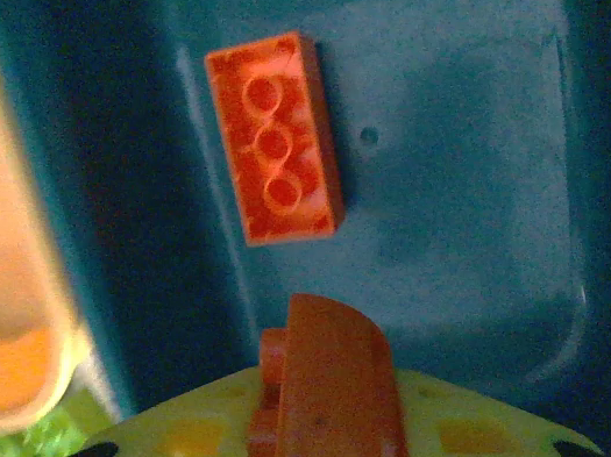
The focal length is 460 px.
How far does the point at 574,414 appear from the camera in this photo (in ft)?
0.497

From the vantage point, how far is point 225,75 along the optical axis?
5.78 inches

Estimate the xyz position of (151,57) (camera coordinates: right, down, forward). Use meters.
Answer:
(-0.054, -0.060, 0.161)

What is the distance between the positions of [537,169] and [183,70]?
13.0 cm

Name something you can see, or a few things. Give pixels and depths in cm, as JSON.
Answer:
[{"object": "bright orange lego", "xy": [327, 395], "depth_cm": 6.8}]

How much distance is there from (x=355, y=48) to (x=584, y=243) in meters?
0.101

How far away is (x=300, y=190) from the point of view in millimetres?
150

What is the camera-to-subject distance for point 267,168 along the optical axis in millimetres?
153

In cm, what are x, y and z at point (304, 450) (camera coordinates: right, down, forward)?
(0.0, 3.0, 6.1)

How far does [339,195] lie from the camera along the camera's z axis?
0.163 metres

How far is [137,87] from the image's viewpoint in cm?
15.4

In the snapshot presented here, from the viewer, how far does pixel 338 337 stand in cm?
7.9

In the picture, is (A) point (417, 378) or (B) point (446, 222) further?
(B) point (446, 222)

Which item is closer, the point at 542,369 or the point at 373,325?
the point at 373,325

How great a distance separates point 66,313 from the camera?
0.458ft

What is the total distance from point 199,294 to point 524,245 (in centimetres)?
11.8

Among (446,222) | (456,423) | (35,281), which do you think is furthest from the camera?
(35,281)

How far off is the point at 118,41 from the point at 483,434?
15.1cm
